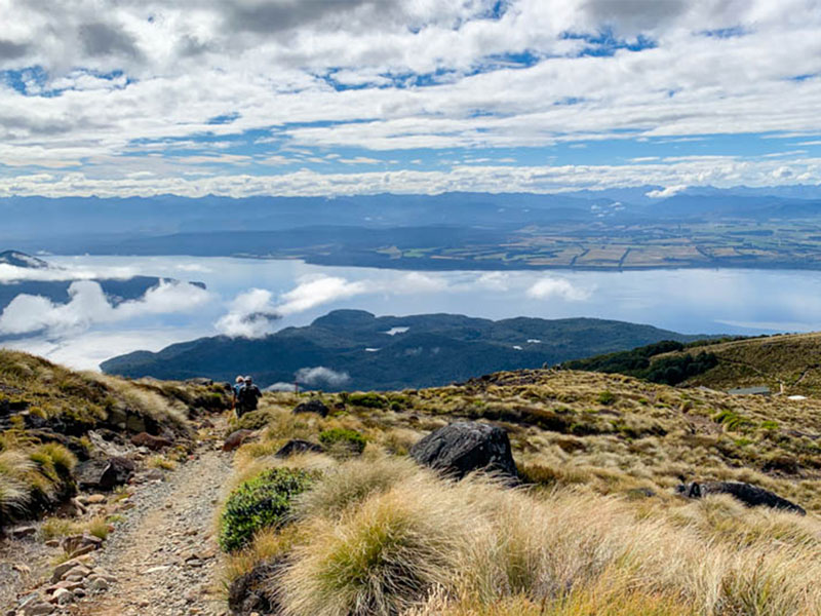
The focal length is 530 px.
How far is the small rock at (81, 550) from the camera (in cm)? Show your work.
Edge pixels: (69, 555), (96, 547)
Real size ≈ 41.7 cm
Size in the image = √((96 - 69)² + (555 - 547)²) = 28 px
Depth = focal length × real size / size in the image = 530 × 41.7 / 28 = 789.3 cm
